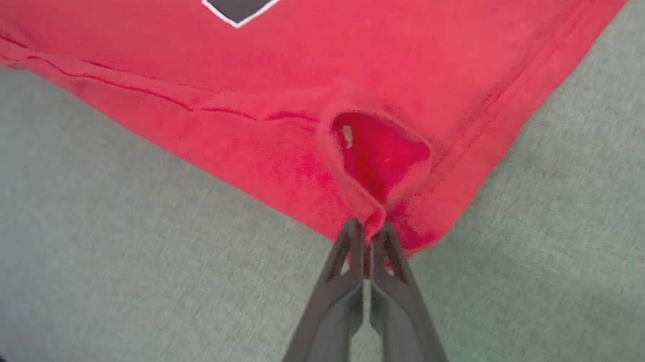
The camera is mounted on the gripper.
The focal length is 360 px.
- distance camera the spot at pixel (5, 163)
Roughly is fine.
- I'd estimate 24 cm.
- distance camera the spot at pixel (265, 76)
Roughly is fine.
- I'd estimate 18 cm.
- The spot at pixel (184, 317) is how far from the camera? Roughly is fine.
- Somewhere near 18 cm.
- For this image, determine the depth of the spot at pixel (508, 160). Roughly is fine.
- About 15 cm.
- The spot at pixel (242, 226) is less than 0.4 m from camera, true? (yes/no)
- Yes
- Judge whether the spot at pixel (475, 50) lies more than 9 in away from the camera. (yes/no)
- No
